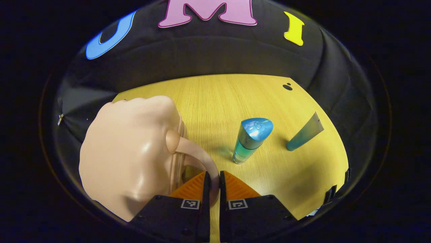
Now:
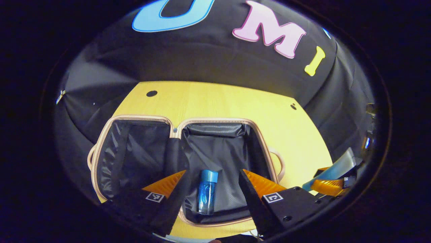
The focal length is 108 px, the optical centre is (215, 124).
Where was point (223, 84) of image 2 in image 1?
[186, 77]
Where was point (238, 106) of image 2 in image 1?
[195, 98]
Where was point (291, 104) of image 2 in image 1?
[285, 84]
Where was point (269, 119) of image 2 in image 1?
[238, 107]
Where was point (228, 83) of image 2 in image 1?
[191, 75]
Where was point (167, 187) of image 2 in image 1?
on the gripper
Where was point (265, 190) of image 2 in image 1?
on the gripper
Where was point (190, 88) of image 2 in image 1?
[153, 90]
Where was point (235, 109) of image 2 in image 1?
[190, 103]
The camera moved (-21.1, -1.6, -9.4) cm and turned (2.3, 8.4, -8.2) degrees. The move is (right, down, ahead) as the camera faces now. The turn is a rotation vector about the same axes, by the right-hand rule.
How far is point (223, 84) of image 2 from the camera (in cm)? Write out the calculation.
In image 1: (186, 77)
Lens distortion: too large to triangulate
Depth by eye ~ 54.0 cm
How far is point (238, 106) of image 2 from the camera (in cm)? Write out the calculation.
In image 1: (195, 98)
Lens distortion: small
Without the rotation = (195, 98) rotated by (-2.3, -8.4, 8.2) degrees = (182, 98)
Disparity in x = 182 - 238 = -56 px
Pixels from centre = 182 - 215 = -33 px
Depth = (focal length * move right - pixels from centre * move ahead) / disparity = (108 * (-21.1) - (-33) * (-9.4)) / (-56) = (-2278.8 - 310.2) / (-56) = -2589 / (-56) = 46.2 cm
